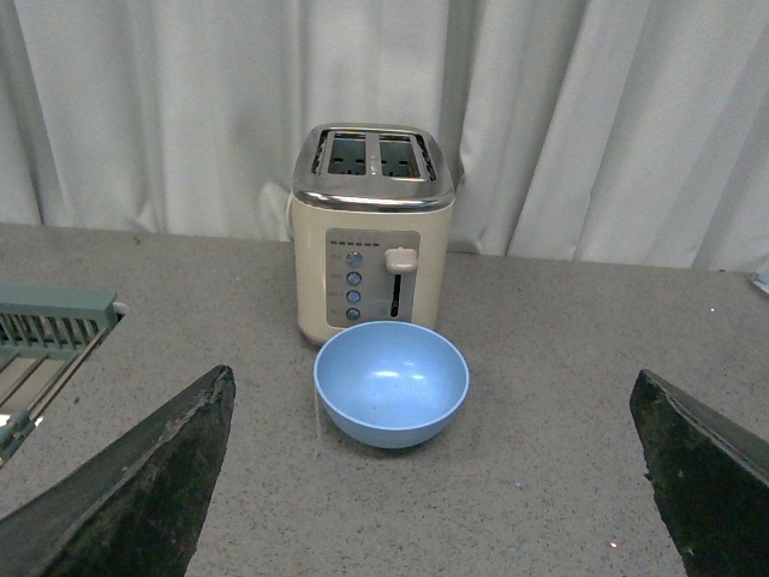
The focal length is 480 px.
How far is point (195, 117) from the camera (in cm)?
64.1
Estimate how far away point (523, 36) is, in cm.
55.9
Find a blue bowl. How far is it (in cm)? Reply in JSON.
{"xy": [392, 382], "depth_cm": 47.7}
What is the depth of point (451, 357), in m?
0.450
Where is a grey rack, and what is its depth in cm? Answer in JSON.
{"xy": [49, 331], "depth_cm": 59.6}
